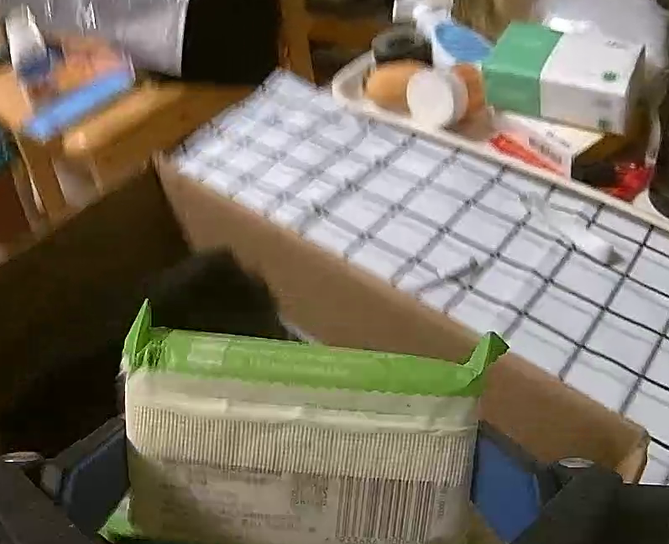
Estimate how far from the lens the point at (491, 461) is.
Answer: 4.5 in
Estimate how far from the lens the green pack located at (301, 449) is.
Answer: 4.4 in
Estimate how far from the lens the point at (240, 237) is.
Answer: 10.9 in
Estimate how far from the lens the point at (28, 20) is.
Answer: 28.0 in
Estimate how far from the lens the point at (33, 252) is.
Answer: 10.7 in
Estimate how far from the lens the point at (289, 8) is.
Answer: 34.7 in
